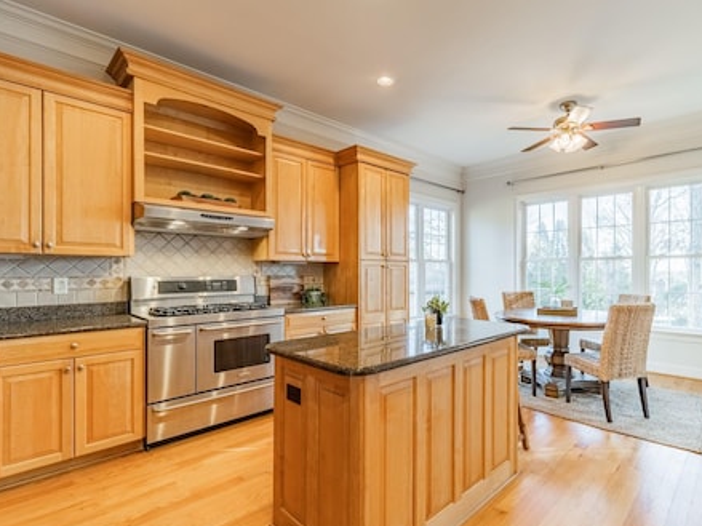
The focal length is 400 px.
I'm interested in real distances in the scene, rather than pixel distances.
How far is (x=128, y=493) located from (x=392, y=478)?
1.68 meters

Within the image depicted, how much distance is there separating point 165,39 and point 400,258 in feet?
9.45

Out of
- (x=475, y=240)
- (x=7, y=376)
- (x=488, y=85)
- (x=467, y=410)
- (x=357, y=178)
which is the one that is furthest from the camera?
(x=475, y=240)

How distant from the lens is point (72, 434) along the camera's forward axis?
2.62m

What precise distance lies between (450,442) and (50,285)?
290 centimetres

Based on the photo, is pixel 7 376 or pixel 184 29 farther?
pixel 184 29

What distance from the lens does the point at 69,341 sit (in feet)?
8.61

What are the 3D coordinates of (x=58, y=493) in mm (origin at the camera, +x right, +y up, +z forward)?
(-1618, -1305, 2434)

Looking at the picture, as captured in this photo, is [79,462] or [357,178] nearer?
[79,462]

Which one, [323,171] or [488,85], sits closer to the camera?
[488,85]

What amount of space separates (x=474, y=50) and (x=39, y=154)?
3.05 meters

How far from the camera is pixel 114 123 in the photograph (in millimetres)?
3051

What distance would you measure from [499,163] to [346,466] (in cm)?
541

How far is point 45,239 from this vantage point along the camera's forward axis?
2801 millimetres

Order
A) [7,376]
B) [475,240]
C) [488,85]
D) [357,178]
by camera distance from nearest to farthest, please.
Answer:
[7,376] → [488,85] → [357,178] → [475,240]

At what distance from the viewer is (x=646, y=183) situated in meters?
4.35

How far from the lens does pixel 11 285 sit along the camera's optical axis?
2943 millimetres

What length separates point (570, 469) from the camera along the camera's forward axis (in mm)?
2290

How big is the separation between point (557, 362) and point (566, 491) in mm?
2065

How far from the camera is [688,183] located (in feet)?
13.4

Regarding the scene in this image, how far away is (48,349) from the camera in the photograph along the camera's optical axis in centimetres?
256

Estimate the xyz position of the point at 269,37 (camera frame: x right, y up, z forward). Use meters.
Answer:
(-0.56, 1.64, 3.07)

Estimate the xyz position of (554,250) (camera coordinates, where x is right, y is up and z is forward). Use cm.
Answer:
(291, 18, 530)
